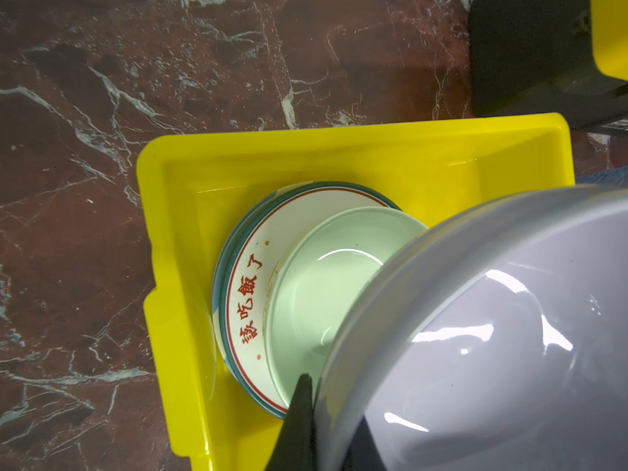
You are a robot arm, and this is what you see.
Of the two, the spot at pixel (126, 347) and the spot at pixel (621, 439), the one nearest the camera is the spot at pixel (621, 439).
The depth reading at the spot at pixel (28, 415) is 21.2 cm.
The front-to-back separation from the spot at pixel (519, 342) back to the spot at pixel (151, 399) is 11.8 cm.
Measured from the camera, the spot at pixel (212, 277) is 23.9 cm away.
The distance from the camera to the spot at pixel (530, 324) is 11.4 cm.
